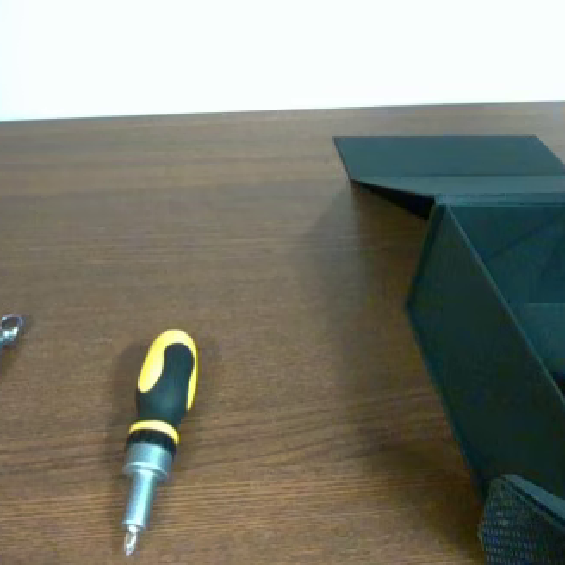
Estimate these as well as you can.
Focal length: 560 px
Can the hand, opened 7 cm, get around the yellow-and-black plastic tool handle at [166, 378]?
A) Yes
B) No
=> A
I want to know how far the yellow-and-black plastic tool handle at [166, 378] is from the camera.
A) 28.2 cm
B) 11.7 cm
C) 18.2 cm
=> A
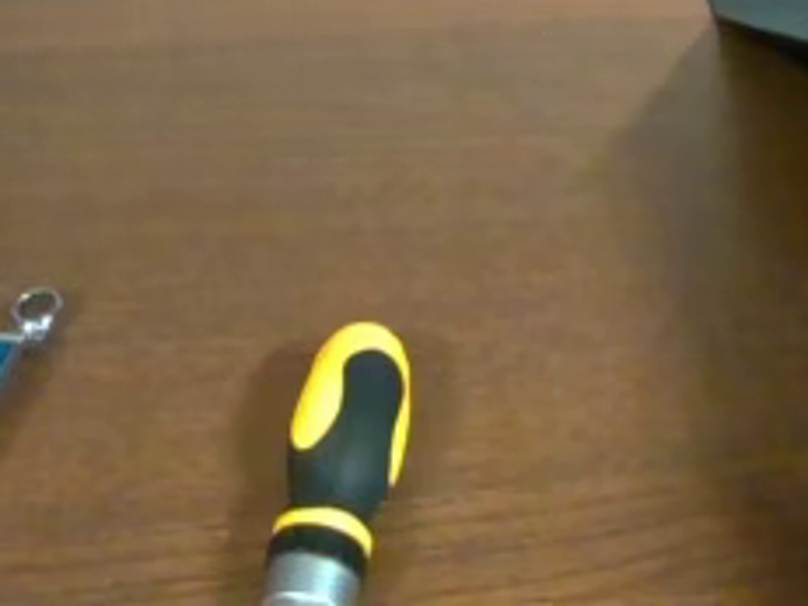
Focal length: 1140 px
I want to know how far the yellow-and-black plastic tool handle at [351, 418] is from the camera.
A) 92.5 cm
B) 28.6 cm
C) 62.6 cm
D) 42.3 cm
=> B
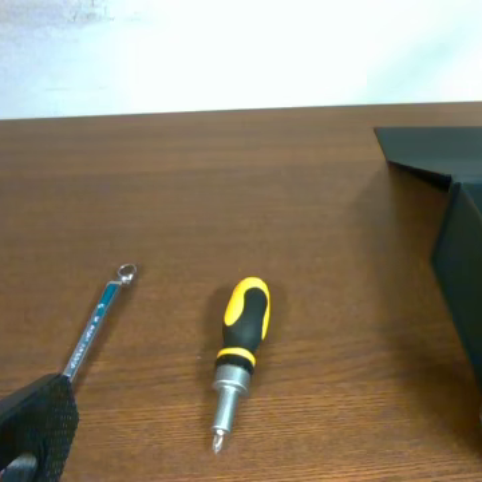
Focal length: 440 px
I want to know how far the yellow-and-black plastic tool handle at [247, 313] is from the camera.
A) 59.3 cm
B) 122.7 cm
C) 13.8 cm
D) 28.6 cm
=> D
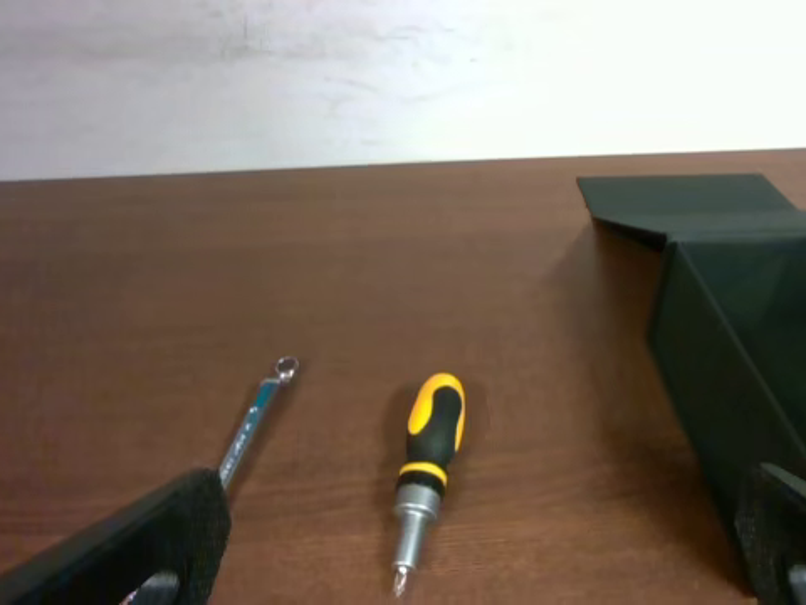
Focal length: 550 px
I want to know how far the screwdriver at [439, 412] is from the camera.
A) 29.4 cm
B) 19.8 cm
C) 43.6 cm
D) 64.6 cm
=> A
